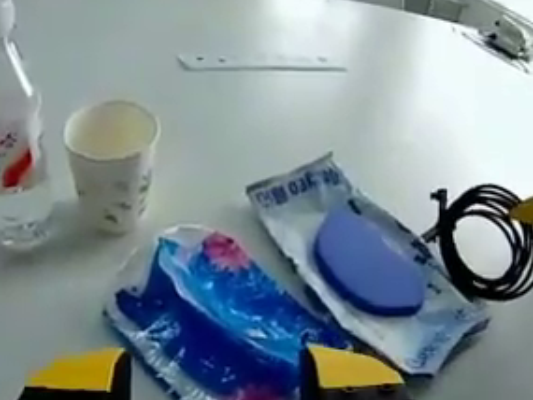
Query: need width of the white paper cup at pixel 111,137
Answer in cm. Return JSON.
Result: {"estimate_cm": 5.4}
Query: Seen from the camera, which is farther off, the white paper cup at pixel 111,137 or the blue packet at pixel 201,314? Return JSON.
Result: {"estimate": "white paper cup"}
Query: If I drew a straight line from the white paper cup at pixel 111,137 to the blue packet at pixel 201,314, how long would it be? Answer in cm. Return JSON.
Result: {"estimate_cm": 15.1}
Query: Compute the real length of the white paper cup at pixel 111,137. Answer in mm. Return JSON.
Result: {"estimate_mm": 98}
